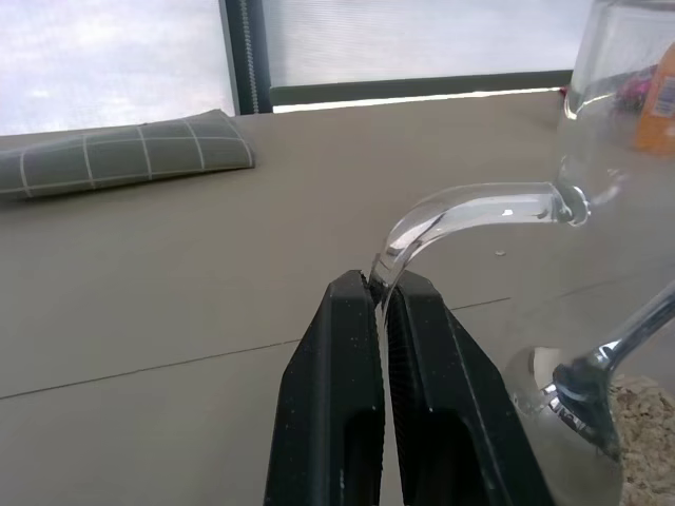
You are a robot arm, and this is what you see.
- Would you say the oatmeal seen at x=644, y=443 or pixel x=469, y=49 is farther from the camera?
- Pixel x=469, y=49.
- Find which of pixel x=111, y=322 and pixel x=79, y=388 lies farther from the camera.
- Pixel x=111, y=322.
- From the camera, how far is pixel x=248, y=325?
- 183 mm.
- Nearer to camera: pixel x=126, y=171, or pixel x=331, y=64?
- Pixel x=126, y=171.
- Is it more than 820 mm from the camera to pixel x=93, y=42?
- Nope.
- How far is pixel x=469, y=49 to the oatmeal seen at x=644, y=443?
- 696 mm.
- Distance from pixel x=111, y=322 to pixel x=93, y=42?
- 562 mm.
- How long would a straight line from pixel x=331, y=64 to pixel x=126, y=171 be?
- 450 mm.
